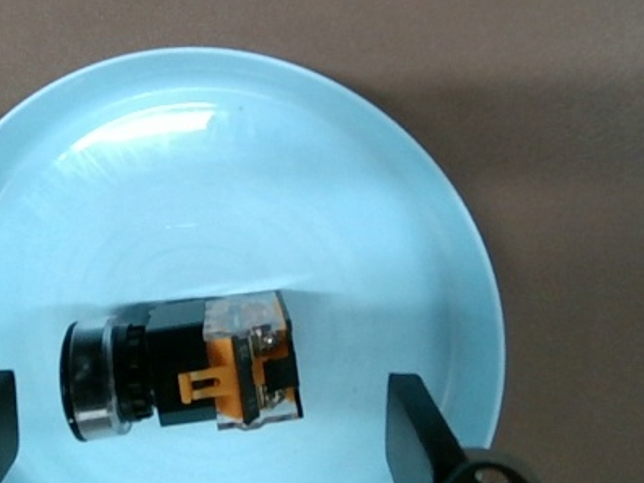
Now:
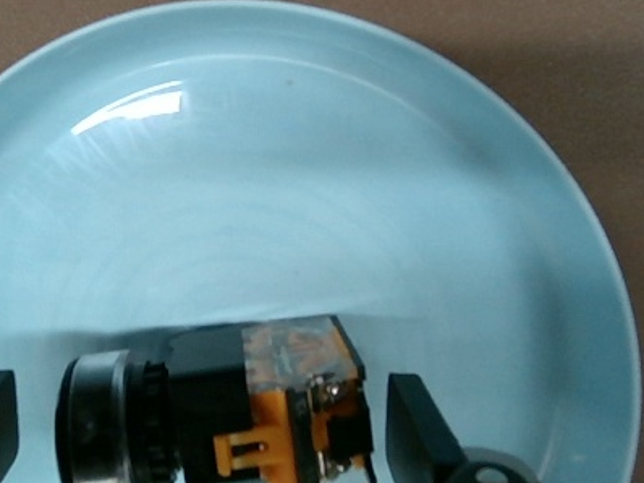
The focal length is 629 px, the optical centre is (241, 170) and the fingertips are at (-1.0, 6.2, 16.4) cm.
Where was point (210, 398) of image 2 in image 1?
[176, 346]
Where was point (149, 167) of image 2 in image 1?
[133, 175]
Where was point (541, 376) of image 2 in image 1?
[438, 338]
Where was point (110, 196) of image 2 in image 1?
[103, 199]
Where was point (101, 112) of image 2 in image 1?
[95, 132]
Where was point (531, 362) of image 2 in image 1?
[431, 327]
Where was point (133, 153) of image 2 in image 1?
[121, 164]
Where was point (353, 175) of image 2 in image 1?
[292, 181]
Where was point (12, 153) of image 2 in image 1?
[26, 165]
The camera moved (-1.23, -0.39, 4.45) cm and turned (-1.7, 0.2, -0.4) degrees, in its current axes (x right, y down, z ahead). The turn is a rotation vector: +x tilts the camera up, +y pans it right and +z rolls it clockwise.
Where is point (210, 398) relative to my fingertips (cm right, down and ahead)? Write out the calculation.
Match in image 1: (176, 346)
Lens distortion: small
With the camera's turn undone = (176, 346) rotated by (1.7, -0.2, 0.4) degrees = (173, 326)
Shift in y = 326 - 398 = -72 px
Pixels from centre = 326 - 170 = 156 px
Depth = (focal length · move down - pixels from centre · move ahead) / shift = (629 · (-0.39) - 156 · 4.45) / (-72) = (-245.31 - 694.2) / (-72) = -939.51 / (-72) = 13.0 cm
Right of the camera = (x - centre x) · depth / focal length = (210 - 241) · 13.0 / 629 = -0.6 cm
Down from the camera = (y - centre y) · depth / focal length = (398 - 170) · 13.0 / 629 = 4.7 cm
Offset = (right, down, depth) - fingertips = (-0.6, 4.7, 13.0) - (-1.0, 6.2, 16.4) = (0.4, -1.5, -3.4) cm
Between the fingers? maybe
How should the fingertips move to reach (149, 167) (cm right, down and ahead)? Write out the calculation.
Match in image 1: (133, 175)
Lens distortion: small
With the camera's turn undone = (133, 175) rotated by (1.7, -0.2, 0.4) degrees = (131, 156)
Shift in x = 131 - 149 = -18 px
Pixels from centre = 131 - 241 = -110 px
Depth = (focal length · move right - pixels from centre · move ahead) / shift = (629 · (-1.23) - (-110) · 4.45) / (-18) = (-773.67 - (-489.5)) / (-18) = -284.17 / (-18) = 15.8 cm
Right of the camera = (x - centre x) · depth / focal length = (149 - 241) · 15.8 / 629 = -2.3 cm
Down from the camera = (y - centre y) · depth / focal length = (167 - 170) · 15.8 / 629 = -0.1 cm
Offset = (right, down, depth) - fingertips = (-2.3, -0.1, 15.8) - (-1.0, 6.2, 16.4) = (-1.3, -6.3, -0.6) cm
Between the fingers? no
